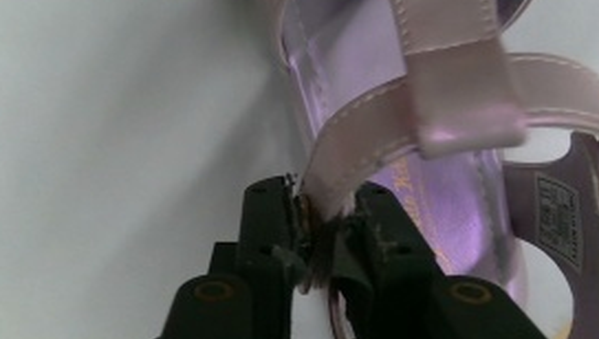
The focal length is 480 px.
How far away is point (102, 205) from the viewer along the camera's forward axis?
15.1 cm

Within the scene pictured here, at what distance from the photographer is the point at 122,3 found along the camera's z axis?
146 mm

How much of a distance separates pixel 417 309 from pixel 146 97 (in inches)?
4.23

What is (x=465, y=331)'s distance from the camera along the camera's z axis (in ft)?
0.212

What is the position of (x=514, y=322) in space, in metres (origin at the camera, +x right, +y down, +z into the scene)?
(0.030, 0.021, 0.067)

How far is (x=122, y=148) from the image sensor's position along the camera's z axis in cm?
15.0

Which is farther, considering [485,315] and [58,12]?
[58,12]

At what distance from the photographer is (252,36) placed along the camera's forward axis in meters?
0.146

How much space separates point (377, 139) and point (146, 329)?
0.377ft

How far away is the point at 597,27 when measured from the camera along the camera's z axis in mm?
144

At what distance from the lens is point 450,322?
67 mm

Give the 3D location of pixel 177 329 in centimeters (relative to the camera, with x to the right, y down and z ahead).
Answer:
(-1.7, 2.2, 6.4)

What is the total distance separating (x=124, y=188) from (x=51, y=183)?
24 mm

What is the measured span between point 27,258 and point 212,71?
8.7 cm

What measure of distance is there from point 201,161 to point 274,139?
24mm

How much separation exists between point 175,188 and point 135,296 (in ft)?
0.127

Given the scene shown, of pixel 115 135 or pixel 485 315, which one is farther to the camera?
pixel 115 135

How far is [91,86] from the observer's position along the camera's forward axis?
148 mm

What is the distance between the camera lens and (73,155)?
150mm

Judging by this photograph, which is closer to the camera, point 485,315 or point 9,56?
point 485,315

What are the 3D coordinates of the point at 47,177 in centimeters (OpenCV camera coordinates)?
(-8.2, 0.2, 15.1)
